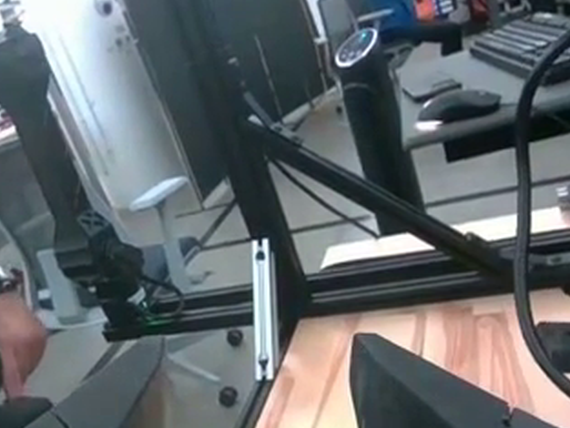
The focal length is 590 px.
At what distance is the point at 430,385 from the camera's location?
0.275 ft

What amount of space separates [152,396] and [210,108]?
54.4 centimetres

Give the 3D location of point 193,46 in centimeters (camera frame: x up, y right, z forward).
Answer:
(16.4, -9.1, 58.5)

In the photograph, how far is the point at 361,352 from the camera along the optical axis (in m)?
0.101

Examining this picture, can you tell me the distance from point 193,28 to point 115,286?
1.157 feet

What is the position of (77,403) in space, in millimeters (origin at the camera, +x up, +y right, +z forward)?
(-24, -26, 70)

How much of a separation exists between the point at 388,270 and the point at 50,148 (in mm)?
417

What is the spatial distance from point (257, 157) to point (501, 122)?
1.539ft

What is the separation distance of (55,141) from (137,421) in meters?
0.640

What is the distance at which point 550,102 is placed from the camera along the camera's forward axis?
2.998 ft

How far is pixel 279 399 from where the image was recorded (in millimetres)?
563

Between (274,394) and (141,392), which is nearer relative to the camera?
(141,392)

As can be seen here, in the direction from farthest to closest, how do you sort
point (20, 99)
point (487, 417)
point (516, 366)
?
point (20, 99)
point (516, 366)
point (487, 417)

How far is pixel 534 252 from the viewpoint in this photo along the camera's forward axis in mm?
655

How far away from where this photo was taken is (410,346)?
0.585m

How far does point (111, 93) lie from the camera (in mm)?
4295

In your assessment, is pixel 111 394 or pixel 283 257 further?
pixel 283 257

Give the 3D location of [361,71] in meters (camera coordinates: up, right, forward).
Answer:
(0.365, 0.190, 1.598)

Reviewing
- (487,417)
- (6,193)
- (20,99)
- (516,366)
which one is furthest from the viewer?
(6,193)

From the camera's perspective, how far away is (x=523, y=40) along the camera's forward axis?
123.2cm

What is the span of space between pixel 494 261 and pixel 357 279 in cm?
15.4

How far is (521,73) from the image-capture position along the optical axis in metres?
1.085

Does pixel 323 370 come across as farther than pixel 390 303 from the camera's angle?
No
